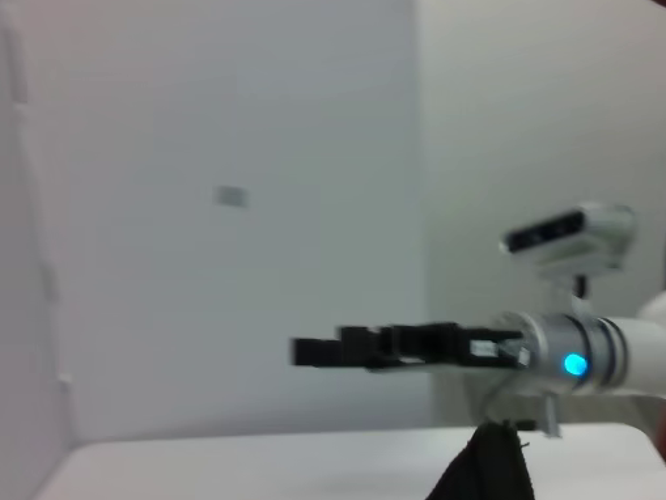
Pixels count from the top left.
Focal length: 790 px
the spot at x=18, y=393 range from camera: 769 millimetres.
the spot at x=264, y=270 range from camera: 841 millimetres.
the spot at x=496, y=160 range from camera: 2027 millimetres.
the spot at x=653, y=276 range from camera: 2122 millimetres.
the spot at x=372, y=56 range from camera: 800 millimetres.
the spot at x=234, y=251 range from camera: 834 millimetres.
